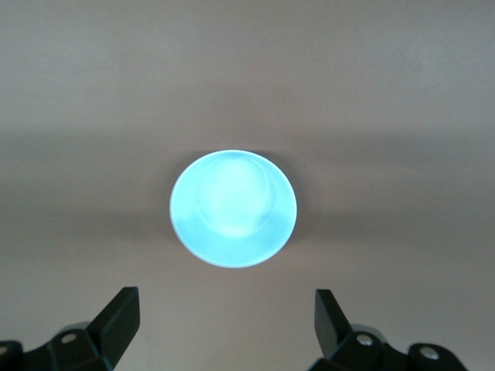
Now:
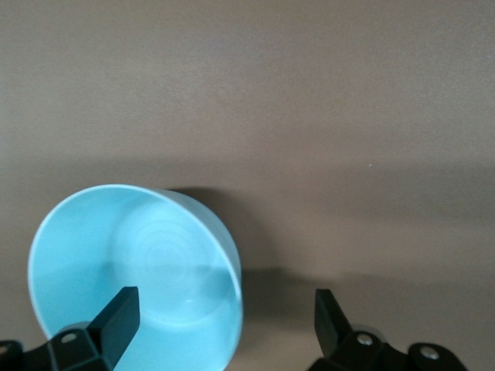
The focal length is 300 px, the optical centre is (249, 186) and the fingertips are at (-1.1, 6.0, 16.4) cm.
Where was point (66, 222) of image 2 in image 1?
[188, 177]
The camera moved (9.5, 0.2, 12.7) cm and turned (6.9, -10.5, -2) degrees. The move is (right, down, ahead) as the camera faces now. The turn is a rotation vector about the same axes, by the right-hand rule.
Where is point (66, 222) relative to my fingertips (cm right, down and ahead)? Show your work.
In image 1: (188, 177)
Lens distortion: small
With the camera's turn undone = (188, 177) rotated by (-6.9, 10.5, 2) degrees = (243, 212)
Disparity in x = 243 - 66 = 177 px
Pixels from centre = 243 - 249 = -6 px
Depth = (focal length × move right - pixels from centre × move ahead) / disparity = (300 × 9.5 - (-6) × 12.7) / 177 = (2850 - (-76.2)) / 177 = 2926.2 / 177 = 16.5 cm
Right of the camera ≈ -10.2 cm
Down from the camera ≈ 2.0 cm
Offset = (right, down, depth) - fingertips = (-10.2, 2.0, 16.5) - (-1.1, 6.0, 16.4) = (-9.1, -4.0, 0.1) cm
Is that point where the fingertips would close? no
